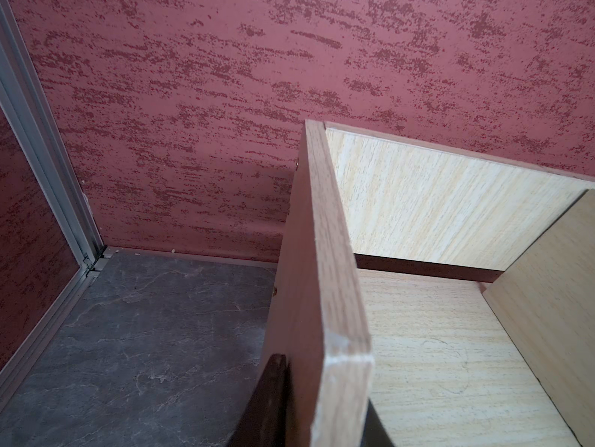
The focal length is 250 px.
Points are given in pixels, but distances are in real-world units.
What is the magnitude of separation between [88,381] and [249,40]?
1.505 ft

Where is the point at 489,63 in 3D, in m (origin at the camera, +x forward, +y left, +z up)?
(0.329, -0.263, 0.205)

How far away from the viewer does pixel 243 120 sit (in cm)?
37.9

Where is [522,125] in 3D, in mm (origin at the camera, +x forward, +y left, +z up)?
(383, -361, 147)

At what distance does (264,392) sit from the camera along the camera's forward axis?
7.3cm

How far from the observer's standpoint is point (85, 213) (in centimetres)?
46.1

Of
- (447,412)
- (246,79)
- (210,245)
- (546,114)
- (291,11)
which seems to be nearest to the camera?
(447,412)

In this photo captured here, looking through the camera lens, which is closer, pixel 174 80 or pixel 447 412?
pixel 447 412

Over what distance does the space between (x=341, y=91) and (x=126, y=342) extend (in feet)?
1.510

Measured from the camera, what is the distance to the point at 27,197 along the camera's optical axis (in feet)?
1.263

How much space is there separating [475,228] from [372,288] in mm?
88

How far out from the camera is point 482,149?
1.341 ft

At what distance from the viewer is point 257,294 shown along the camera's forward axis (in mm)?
477

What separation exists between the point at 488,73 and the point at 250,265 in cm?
49.2

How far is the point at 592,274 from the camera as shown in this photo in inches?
6.00

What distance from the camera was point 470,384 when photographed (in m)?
0.167

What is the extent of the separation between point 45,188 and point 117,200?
3.51 inches

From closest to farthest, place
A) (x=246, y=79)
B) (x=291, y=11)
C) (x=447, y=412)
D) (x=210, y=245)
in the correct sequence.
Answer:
(x=447, y=412), (x=291, y=11), (x=246, y=79), (x=210, y=245)

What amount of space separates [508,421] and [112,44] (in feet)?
1.687

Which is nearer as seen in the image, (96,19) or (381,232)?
(381,232)

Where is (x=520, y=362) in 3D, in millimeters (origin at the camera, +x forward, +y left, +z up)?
(184, -170, -99)

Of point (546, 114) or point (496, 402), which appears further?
point (546, 114)

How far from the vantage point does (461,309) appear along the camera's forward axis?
0.688 ft
